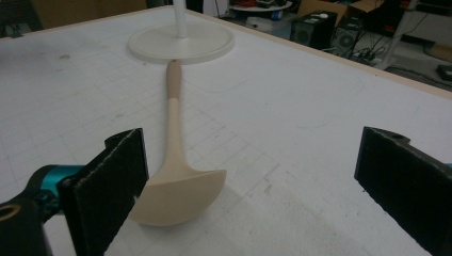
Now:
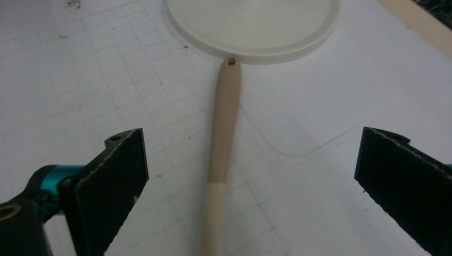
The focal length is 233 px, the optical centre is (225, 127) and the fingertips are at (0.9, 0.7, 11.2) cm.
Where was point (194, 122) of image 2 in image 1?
[155, 89]
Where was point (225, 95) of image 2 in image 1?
[172, 71]
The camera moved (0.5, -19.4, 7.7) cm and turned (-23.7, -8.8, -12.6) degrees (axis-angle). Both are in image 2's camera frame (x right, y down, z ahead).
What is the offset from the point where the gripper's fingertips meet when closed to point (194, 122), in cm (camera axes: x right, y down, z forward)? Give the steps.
Same point in image 1: (155, 89)
Lens distortion: small
Without the rotation = (155, 89) rotated by (23.7, 8.8, 12.6) degrees = (207, -34)
Disparity in y = -34 − 122 = -156 px
Pixels from centre = -34 − 127 = -161 px
Depth = (focal length × move down − pixels from centre × move ahead) ÷ disparity = (233 × (-19.4) − (-161) × 7.7) ÷ (-156) = (-4520.2 − (-1239.7)) ÷ (-156) = -3280.5 ÷ (-156) = 21.0 cm
Right of the camera = (x − centre x) × depth ÷ focal length = (194 − 225) × 21.0 ÷ 233 = -2.8 cm
Down from the camera = (y − centre y) × depth ÷ focal length = (122 − 127) × 21.0 ÷ 233 = -0.5 cm
Offset = (right, down, depth) − fingertips = (-2.8, -0.5, 21.0) − (0.9, 0.7, 11.2) = (-3.7, -1.2, 9.8) cm
If I closed now, would that point be between the fingertips? no
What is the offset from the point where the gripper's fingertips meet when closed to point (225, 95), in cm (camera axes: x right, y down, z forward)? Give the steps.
Same point in image 1: (172, 71)
Lens distortion: small
Without the rotation = (172, 71) rotated by (23.7, 8.8, 12.6) degrees = (229, -56)
Disparity in y = -56 − 95 = -151 px
Pixels from centre = -56 − 127 = -183 px
Depth = (focal length × move down − pixels from centre × move ahead) ÷ disparity = (233 × (-19.4) − (-183) × 7.7) ÷ (-151) = (-4520.2 − (-1409.1)) ÷ (-151) = -3111.1 ÷ (-151) = 20.6 cm
Right of the camera = (x − centre x) × depth ÷ focal length = (225 − 225) × 20.6 ÷ 233 = 0.0 cm
Down from the camera = (y − centre y) × depth ÷ focal length = (95 − 127) × 20.6 ÷ 233 = -2.8 cm
Offset = (right, down, depth) − fingertips = (0.0, -2.8, 20.6) − (0.9, 0.7, 11.2) = (-0.9, -3.5, 9.4) cm
If I closed now, would that point be between the fingertips? no
